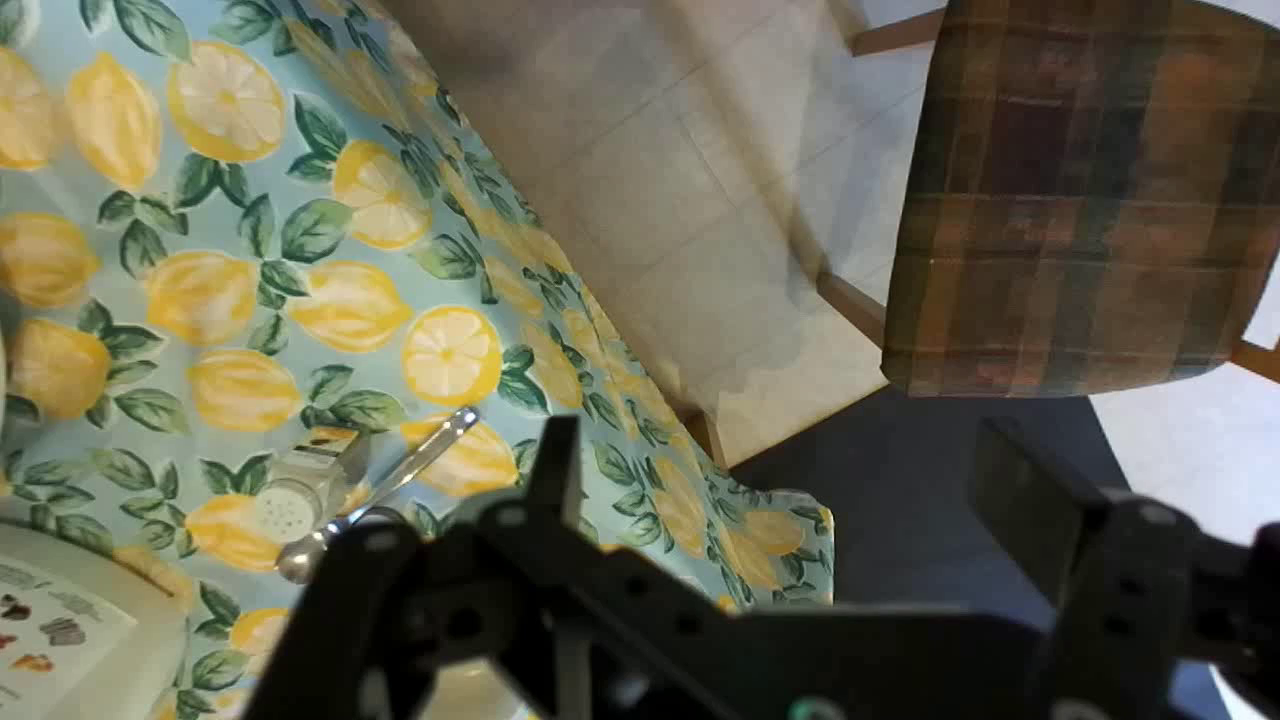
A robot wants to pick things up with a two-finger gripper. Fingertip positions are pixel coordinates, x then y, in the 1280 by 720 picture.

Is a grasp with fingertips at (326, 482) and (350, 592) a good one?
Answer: No

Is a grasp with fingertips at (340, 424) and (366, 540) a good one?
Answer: No

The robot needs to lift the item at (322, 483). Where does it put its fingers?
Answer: [[255, 471], [361, 509]]

